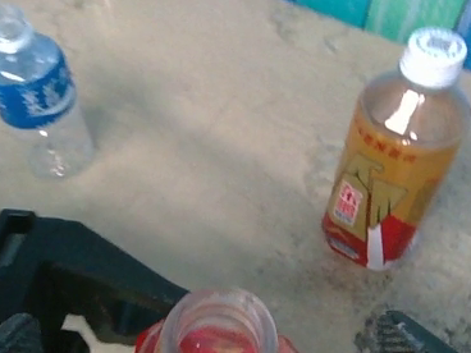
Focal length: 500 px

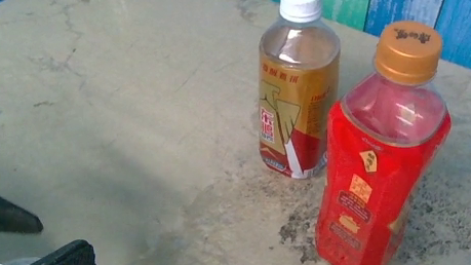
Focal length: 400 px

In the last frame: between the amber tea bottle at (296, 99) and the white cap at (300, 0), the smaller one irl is the white cap.
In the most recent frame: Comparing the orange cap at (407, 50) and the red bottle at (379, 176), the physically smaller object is the orange cap.
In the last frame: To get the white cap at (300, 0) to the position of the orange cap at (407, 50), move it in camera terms 4.6 cm right, 5.2 cm down and 9.5 cm back.
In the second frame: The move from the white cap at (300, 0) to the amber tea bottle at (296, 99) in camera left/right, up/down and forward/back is 0.2 cm left, 6.7 cm down and 4.0 cm forward.
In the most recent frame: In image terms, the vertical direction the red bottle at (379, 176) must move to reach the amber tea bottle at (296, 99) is up.
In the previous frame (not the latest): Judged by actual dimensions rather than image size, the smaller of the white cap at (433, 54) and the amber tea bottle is the white cap.
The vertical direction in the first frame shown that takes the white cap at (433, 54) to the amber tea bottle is down.
